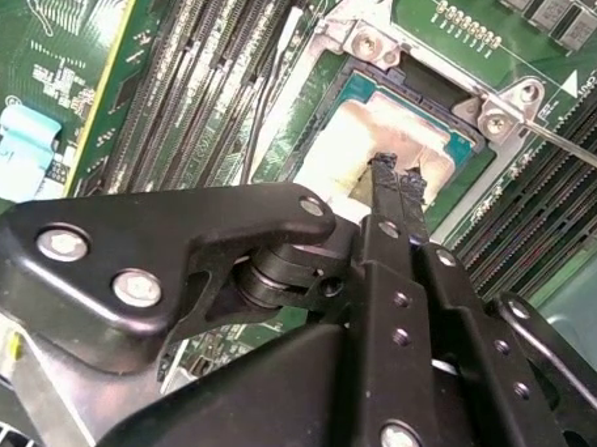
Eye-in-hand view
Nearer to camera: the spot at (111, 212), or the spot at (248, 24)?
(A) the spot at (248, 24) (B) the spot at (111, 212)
(B) the spot at (111, 212)
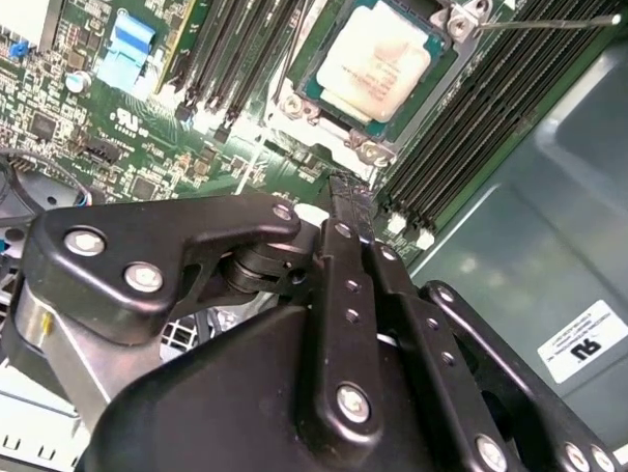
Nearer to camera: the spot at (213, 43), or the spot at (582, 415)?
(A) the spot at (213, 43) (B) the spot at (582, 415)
(B) the spot at (582, 415)
